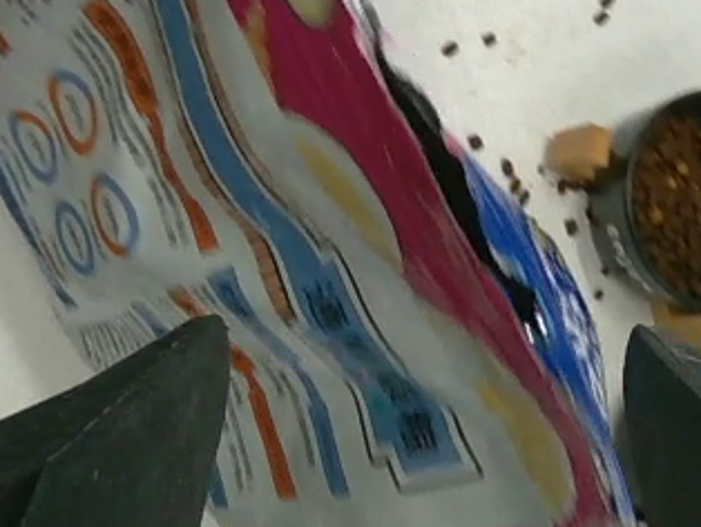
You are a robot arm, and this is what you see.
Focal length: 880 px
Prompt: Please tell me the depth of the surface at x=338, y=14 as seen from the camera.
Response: Roughly 5.9 inches.

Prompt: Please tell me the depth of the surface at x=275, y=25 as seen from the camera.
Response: Roughly 6.4 inches.

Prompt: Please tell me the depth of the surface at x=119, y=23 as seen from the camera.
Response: Roughly 8.5 inches.

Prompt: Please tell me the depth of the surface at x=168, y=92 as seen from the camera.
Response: Roughly 8.3 inches.

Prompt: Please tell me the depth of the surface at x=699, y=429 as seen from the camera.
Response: Roughly 4.2 inches.

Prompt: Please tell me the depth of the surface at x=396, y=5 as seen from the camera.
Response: Roughly 18.8 inches.

